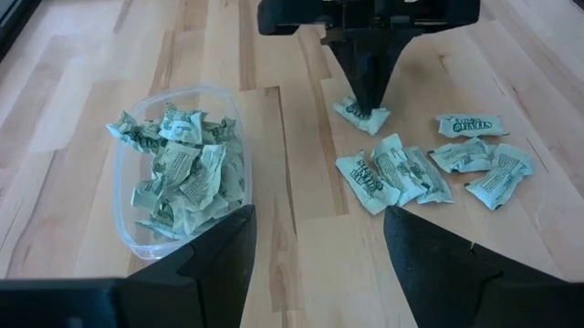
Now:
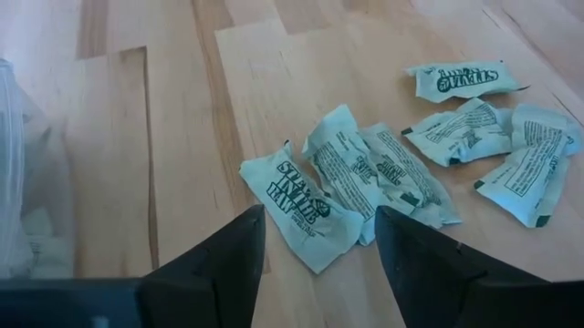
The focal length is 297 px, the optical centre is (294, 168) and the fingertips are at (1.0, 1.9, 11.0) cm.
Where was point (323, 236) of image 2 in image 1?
[378, 198]
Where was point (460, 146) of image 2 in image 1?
[458, 162]
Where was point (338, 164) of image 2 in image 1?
[389, 164]
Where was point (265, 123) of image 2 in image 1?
[349, 138]
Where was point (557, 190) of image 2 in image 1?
[510, 192]
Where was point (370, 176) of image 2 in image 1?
[406, 172]
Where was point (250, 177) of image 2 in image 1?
[341, 166]
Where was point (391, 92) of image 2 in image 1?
[425, 128]
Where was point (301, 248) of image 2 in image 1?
[366, 203]
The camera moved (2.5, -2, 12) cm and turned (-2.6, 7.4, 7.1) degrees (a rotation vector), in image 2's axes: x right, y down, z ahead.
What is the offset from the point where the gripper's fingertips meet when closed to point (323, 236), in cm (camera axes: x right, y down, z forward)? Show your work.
Same point in image 1: (378, 198)
Lens distortion: small
With the camera's turn undone = (378, 198) rotated by (2.6, -7.4, -7.1) degrees = (340, 176)
Parallax in y = 176 - 236 = -60 px
Pixels from centre = 176 - 168 = 8 px
Depth = (focal length * move down - pixels from centre * move ahead) / parallax = (297 * (-2) - 8 * 12) / (-60) = (-594 - 96) / (-60) = -690 / (-60) = 11.5 cm
Right of the camera = (x - centre x) * depth / focal length = (323 - 294) * 11.5 / 297 = 1.1 cm
Down from the camera = (y - centre y) * depth / focal length = (236 - 168) * 11.5 / 297 = 2.6 cm
Offset = (right, down, depth) - fingertips = (1.1, 2.6, 11.5) - (1.0, 1.9, 11.0) = (0.1, 0.7, 0.5) cm
Would closing now pinch that exact spot? yes
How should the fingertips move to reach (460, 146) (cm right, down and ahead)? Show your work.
Same point in image 1: (458, 162)
Lens distortion: small
With the camera's turn undone = (458, 162) rotated by (2.6, -7.4, -7.1) degrees = (409, 132)
Parallax in x = 409 - 460 = -51 px
Pixels from centre = 409 - 294 = 115 px
Depth = (focal length * move right - pixels from centre * move ahead) / parallax = (297 * 2.5 - 115 * 12) / (-51) = (742.5 - 1380) / (-51) = -637.5 / (-51) = 12.5 cm
Right of the camera = (x - centre x) * depth / focal length = (460 - 294) * 12.5 / 297 = 7.0 cm
Down from the camera = (y - centre y) * depth / focal length = (146 - 168) * 12.5 / 297 = -0.9 cm
Offset = (right, down, depth) - fingertips = (7.0, -0.9, 12.5) - (1.0, 1.9, 11.0) = (6.0, -2.8, 1.5) cm
Would closing now pinch that exact spot? no
